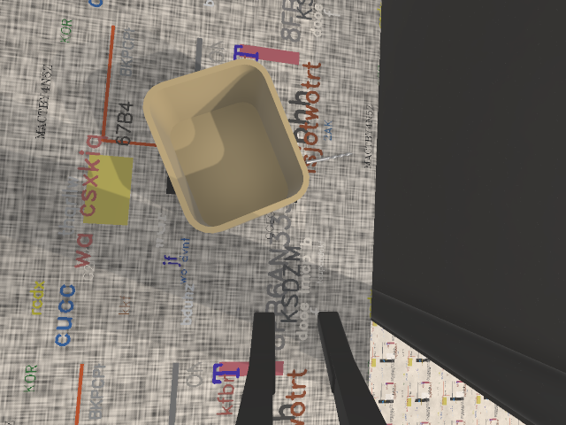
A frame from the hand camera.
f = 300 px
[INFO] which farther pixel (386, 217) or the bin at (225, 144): pixel (386, 217)
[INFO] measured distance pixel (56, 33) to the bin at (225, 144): 18.4 centimeters
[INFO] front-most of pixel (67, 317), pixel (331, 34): pixel (67, 317)
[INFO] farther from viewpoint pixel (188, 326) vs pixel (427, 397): pixel (427, 397)
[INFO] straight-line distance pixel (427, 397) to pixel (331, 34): 152.8 centimeters
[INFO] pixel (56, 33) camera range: 27.7 centimeters
